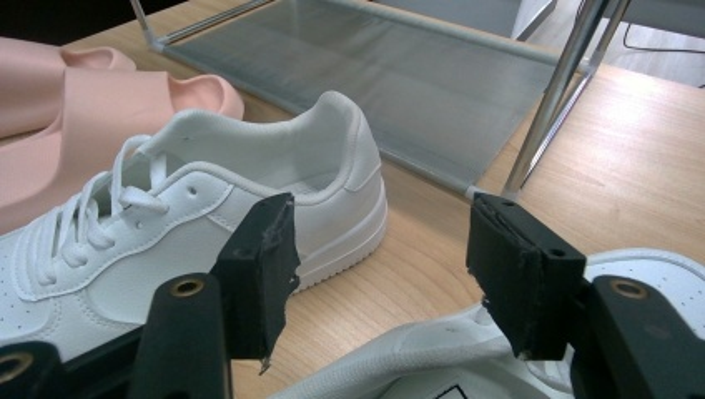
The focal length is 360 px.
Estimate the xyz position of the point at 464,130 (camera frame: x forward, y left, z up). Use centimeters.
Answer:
(34.4, -10.7, 6.5)

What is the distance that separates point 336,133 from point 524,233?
161 millimetres

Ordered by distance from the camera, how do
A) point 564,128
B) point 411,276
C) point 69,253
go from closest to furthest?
point 69,253 → point 411,276 → point 564,128

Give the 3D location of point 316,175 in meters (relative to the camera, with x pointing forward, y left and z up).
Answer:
(0.262, 0.025, 0.017)

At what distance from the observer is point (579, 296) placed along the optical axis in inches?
2.78

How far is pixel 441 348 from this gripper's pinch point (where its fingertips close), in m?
0.043

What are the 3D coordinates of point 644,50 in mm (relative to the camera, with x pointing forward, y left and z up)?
(1733, -1413, 716)

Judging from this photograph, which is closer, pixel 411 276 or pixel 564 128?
pixel 411 276

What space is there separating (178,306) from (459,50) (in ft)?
1.524

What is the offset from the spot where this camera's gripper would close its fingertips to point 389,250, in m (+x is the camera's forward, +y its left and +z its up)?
(0.146, -0.018, -0.030)

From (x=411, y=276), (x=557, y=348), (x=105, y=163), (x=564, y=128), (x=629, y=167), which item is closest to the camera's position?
(x=557, y=348)

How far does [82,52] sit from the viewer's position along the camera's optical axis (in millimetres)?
407

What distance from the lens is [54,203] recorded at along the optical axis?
27.2 cm

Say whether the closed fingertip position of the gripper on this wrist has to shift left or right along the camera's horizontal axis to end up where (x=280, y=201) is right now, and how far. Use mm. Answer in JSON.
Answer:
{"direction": "left", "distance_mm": 28}

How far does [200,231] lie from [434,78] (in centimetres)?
32.1

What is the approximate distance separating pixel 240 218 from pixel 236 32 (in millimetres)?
417

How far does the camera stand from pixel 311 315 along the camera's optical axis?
0.228 metres

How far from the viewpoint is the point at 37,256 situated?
17.6cm

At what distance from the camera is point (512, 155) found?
319 mm

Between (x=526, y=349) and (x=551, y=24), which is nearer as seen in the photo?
(x=526, y=349)

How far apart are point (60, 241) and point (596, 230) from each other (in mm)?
338

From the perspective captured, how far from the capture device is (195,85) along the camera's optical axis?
1.150 ft

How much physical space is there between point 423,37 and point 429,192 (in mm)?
275

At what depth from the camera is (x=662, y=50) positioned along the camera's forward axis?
1720 mm

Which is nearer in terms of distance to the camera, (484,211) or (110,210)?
(484,211)

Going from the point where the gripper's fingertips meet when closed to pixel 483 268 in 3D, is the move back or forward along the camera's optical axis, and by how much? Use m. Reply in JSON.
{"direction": "back", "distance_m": 0.019}

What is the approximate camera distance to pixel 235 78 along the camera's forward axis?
411 mm
